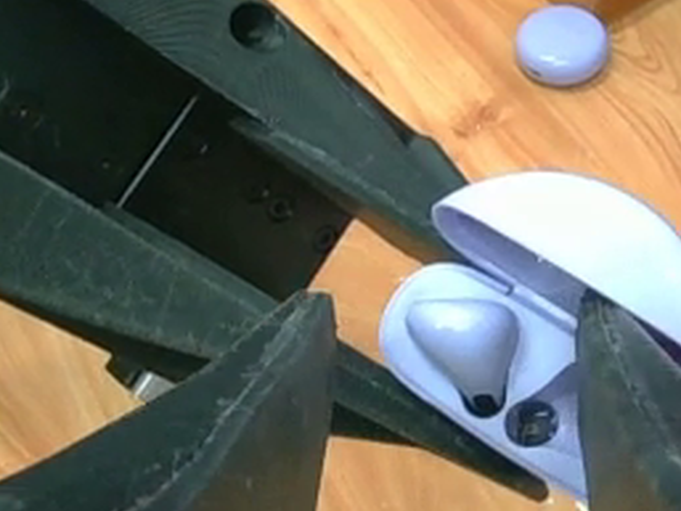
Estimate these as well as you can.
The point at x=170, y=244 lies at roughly 17.7 cm from the camera.
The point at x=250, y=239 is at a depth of 21.5 cm.
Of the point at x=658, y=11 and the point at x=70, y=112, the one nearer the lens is the point at x=70, y=112.
